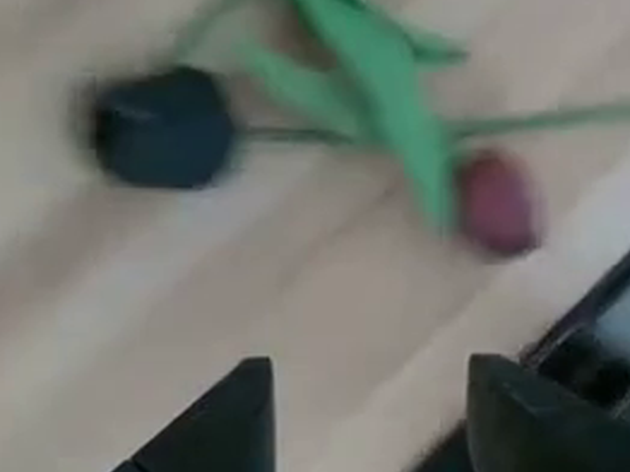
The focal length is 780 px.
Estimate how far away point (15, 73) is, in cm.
21.2
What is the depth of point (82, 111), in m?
0.223
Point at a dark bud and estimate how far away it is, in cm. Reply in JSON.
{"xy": [162, 128], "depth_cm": 20.9}
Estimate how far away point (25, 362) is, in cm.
23.6
